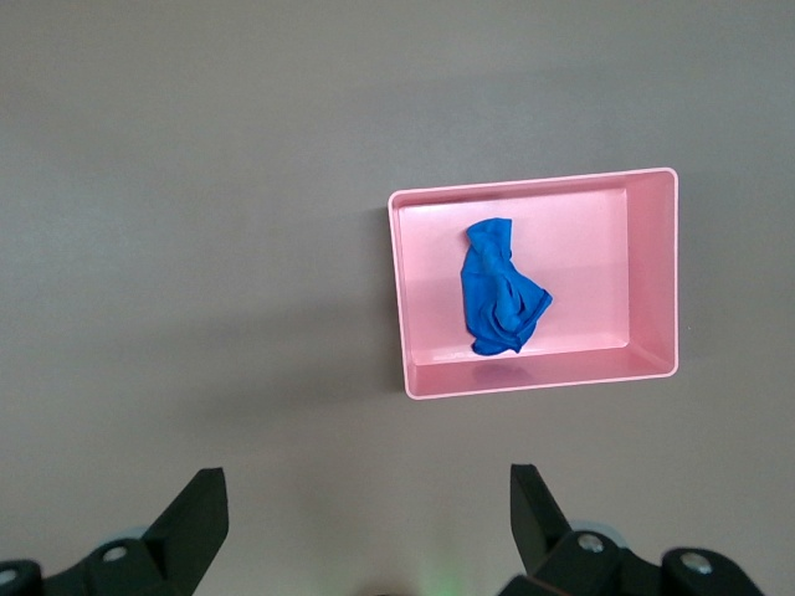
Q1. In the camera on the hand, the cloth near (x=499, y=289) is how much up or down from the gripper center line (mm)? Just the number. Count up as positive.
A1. +23

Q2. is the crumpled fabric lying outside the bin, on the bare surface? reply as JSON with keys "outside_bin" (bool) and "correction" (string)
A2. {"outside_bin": false, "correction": "The crumpled fabric is inside the bin, not on the bare surface."}

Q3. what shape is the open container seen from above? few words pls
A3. rectangle with rounded corners

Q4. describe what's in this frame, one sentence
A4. A crumpled blue cloth sits in a pink rectangular bin on a plain grey surface, with two black gripper fingers at the bottom edge of the view.

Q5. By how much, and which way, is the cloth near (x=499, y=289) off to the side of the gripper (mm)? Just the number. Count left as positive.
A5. -134

